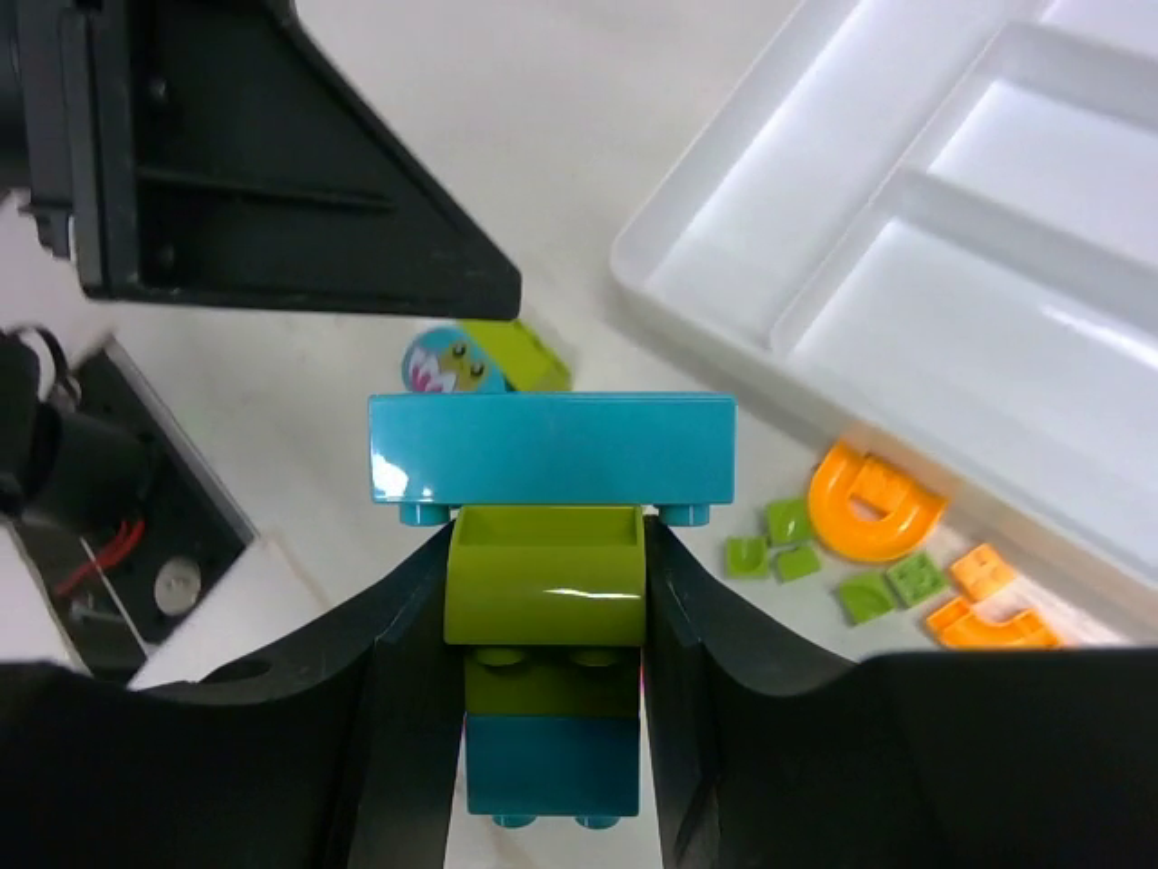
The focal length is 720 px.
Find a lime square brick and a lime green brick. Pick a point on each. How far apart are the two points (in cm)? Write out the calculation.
Lime square brick: at (865, 596), depth ~ 27.0 cm
Lime green brick: at (798, 562), depth ~ 28.3 cm
Gap across the image ~ 2.4 cm
Depth gap = 28.3 - 27.0 = 1.3 cm
Distance = sqrt(gap across the image**2 + depth gap**2) = sqrt(2.4**2 + 1.3**2) = 2.7 cm
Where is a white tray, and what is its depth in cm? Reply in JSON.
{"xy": [901, 236], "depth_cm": 31.2}
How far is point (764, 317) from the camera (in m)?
0.322
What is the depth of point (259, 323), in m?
0.425
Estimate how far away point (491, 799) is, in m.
0.125
